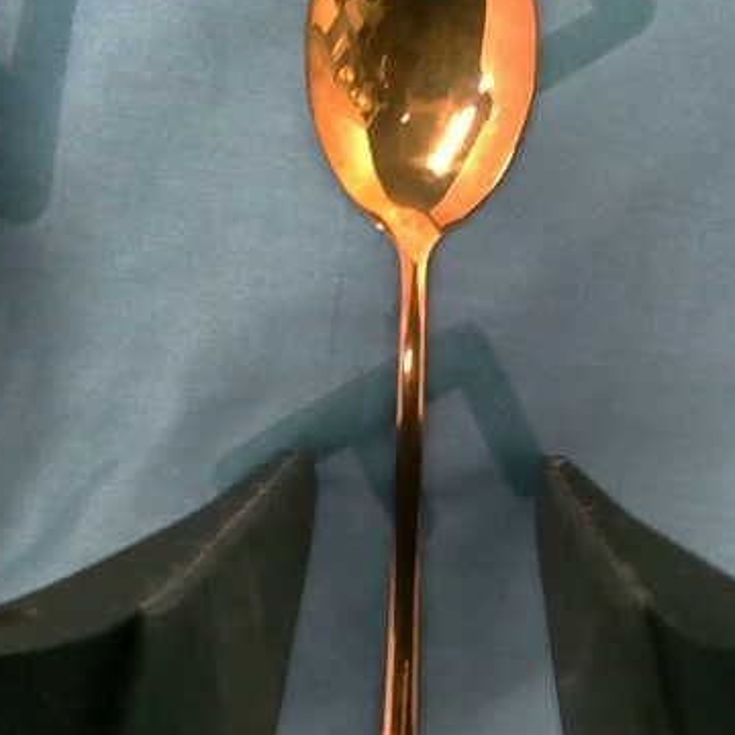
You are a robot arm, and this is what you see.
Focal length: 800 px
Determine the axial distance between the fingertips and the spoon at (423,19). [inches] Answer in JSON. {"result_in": 1.9}
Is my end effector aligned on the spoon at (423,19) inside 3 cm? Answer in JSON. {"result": false}
